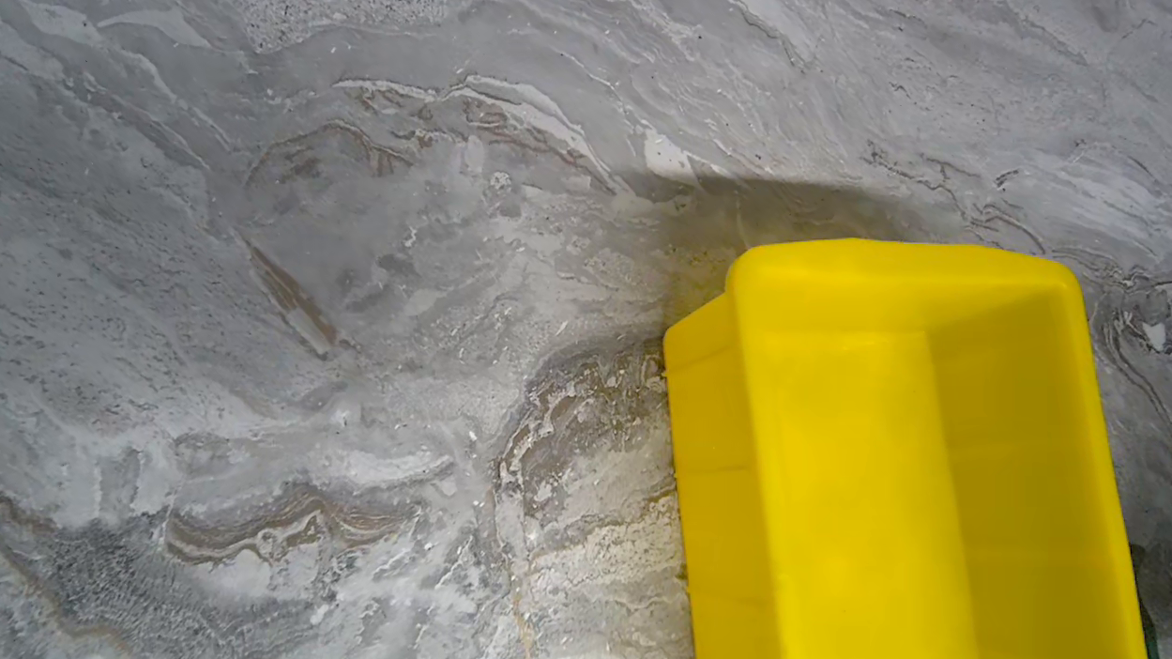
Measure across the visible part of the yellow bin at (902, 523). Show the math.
True size ≈ 18.2 cm
Opposite edges: (696, 647), (1130, 564)
Size in the image = √((1130 − 696)² + (647 − 564)²) = 442 px
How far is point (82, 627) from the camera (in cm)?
21.0
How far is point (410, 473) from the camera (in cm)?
25.0
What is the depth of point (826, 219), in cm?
33.7
